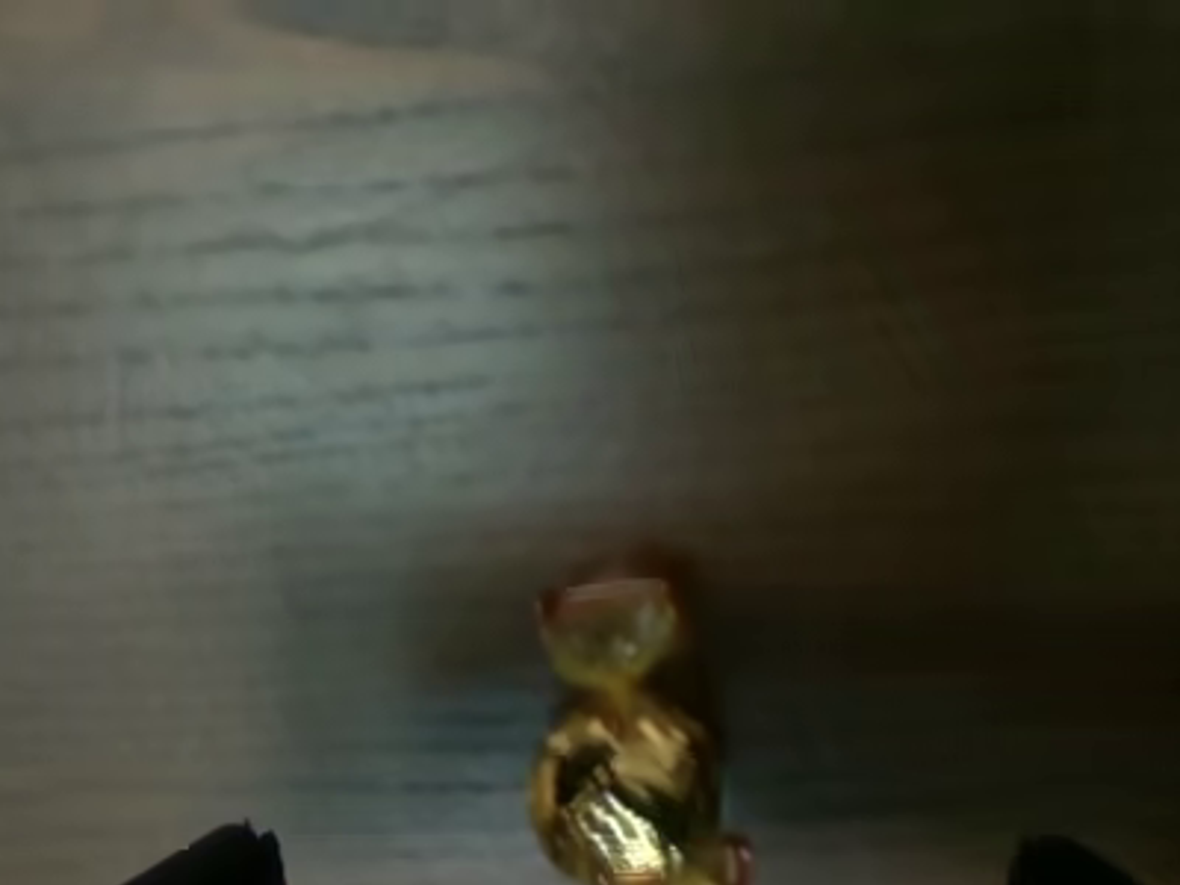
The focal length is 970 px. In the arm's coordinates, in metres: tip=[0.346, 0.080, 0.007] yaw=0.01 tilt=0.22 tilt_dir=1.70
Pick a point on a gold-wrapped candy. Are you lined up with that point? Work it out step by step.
Gold-wrapped candy: at (626, 780)
Where the gripper would land: (660, 806)
Offset right in the image ≈ -0.003 m
Offset up in the image ≈ 0.002 m
Image right, in the arm's axes = (cos(yaw), sin(yaw)) = (cos(0.01), sin(0.01)) = (1.000, 0.010)
Image up, in the arm's axes = (-sin(yaw), cos(yaw)) = (-0.010, 1.000)
Move = offset right * image right + offset up * image up = -0.003 * (1.000, 0.010) + 0.002 * (-0.010, 1.000) = (-0.003, 0.002) m
New position = tip + move = (0.346, 0.080) + (-0.003, 0.002) = (0.343, 0.082) m
Length of the move = sqrt((-0.003)^2 + 0.002^2) = 0.004 m
Lined up (within 0.02 m)? 0.004 < 0.02, so yes
